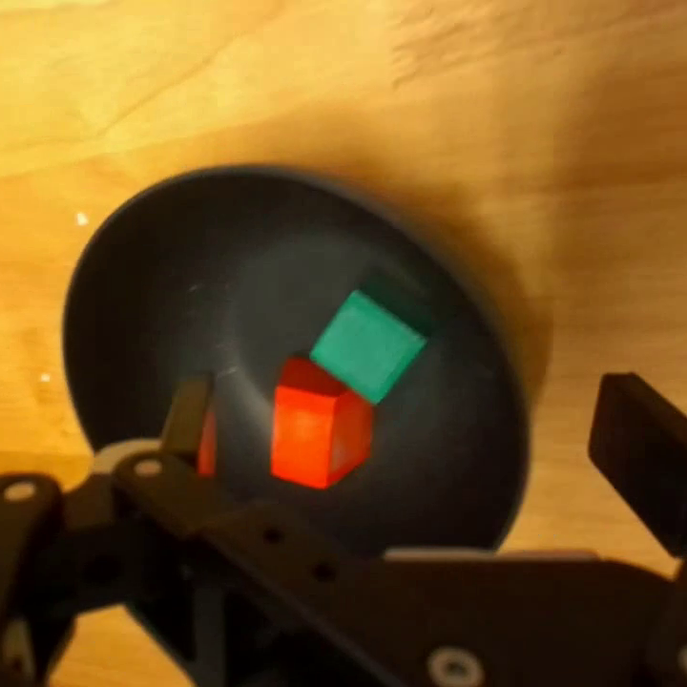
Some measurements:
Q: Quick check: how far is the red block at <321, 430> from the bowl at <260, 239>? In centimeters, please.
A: 7.8 centimeters
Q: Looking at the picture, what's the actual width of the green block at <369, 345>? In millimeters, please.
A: 33 millimeters
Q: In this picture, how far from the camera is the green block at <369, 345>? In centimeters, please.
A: 25.7 centimeters
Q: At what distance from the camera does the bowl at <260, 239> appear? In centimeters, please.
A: 27.4 centimeters
